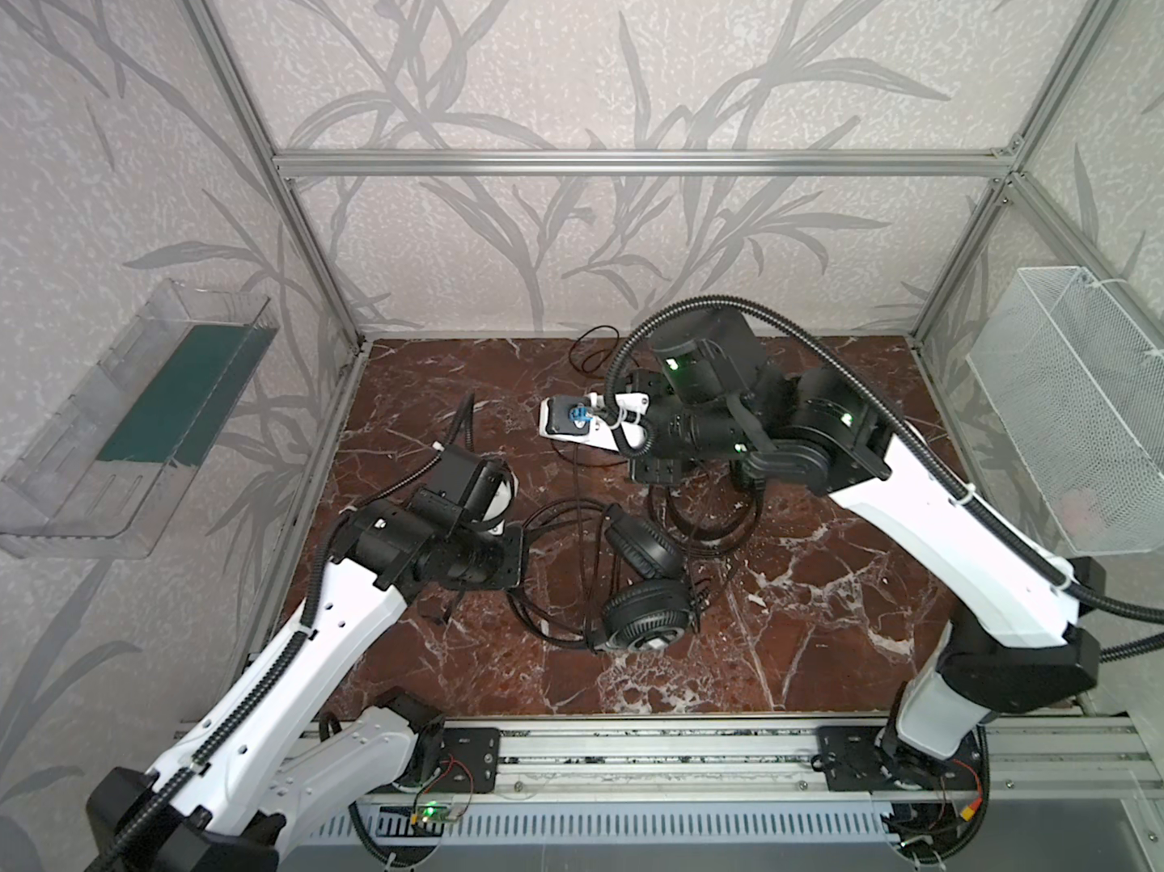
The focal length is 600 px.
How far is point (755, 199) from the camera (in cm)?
104.8
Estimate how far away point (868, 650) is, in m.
0.846
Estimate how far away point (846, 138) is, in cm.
96.1
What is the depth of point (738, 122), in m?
0.944
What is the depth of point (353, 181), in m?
1.005
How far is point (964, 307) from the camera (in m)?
1.151
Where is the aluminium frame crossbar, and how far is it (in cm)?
(285, 161), 95.5 cm
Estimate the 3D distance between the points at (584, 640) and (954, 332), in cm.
97.0
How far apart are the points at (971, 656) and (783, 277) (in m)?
0.846
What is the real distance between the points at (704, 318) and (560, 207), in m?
0.697
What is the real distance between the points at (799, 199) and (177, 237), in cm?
95.2
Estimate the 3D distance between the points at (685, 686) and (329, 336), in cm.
92.7
